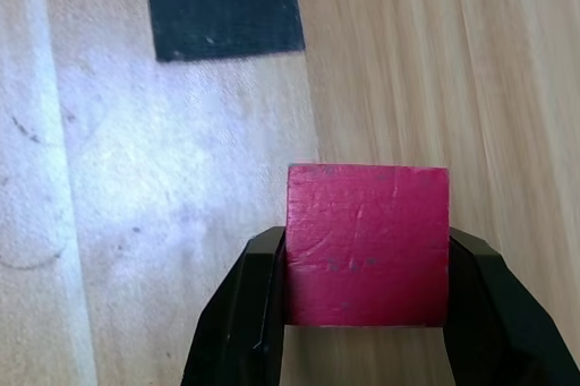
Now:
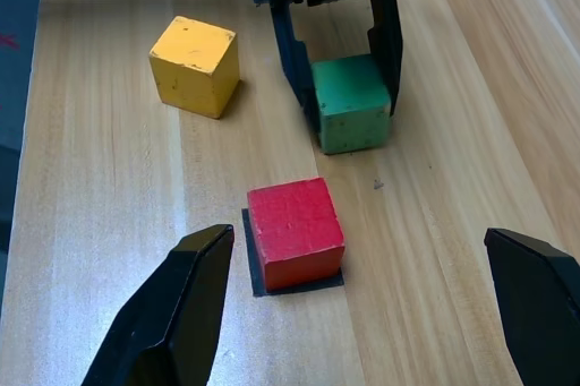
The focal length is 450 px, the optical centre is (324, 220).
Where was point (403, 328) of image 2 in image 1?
[392, 122]
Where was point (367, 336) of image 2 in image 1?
[334, 131]
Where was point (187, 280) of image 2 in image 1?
on the gripper
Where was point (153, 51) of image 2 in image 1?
out of view
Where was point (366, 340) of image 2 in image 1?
[332, 136]
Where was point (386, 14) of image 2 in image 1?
out of view
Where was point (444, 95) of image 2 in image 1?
out of view
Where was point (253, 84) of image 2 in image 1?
out of view
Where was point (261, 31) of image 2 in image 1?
out of view
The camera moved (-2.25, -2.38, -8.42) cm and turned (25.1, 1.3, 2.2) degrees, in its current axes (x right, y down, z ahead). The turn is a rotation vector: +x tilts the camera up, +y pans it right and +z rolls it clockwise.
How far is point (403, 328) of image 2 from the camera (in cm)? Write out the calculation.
Match in image 1: (392, 122)
Lens distortion: small
Corrected for the turn = (392, 122) rotated by (-25.1, -1.3, -2.2) degrees = (382, 320)
Disparity in x = 382 - 403 = -21 px
Pixels from centre = 382 - 324 = 58 px
Depth = (focal length × move right - pixels from centre × move ahead) / disparity = (450 × (-2.25) - 58 × (-8.42)) / (-21) = (-1012.5 - (-488.36)) / (-21) = -524.14 / (-21) = 25.0 cm
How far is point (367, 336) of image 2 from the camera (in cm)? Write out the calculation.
Match in image 1: (334, 131)
Lens distortion: small
Corrected for the turn = (334, 131) rotated by (-25.1, -1.3, -2.2) degrees = (324, 331)
Disparity in x = 324 - 367 = -43 px
Pixels from centre = 324 - 324 = 0 px
Depth = (focal length × move right - pixels from centre × move ahead) / disparity = (450 × (-2.25) - 0 × (-8.42)) / (-43) = (-1012.5 - 0) / (-43) = -1012.5 / (-43) = 23.5 cm
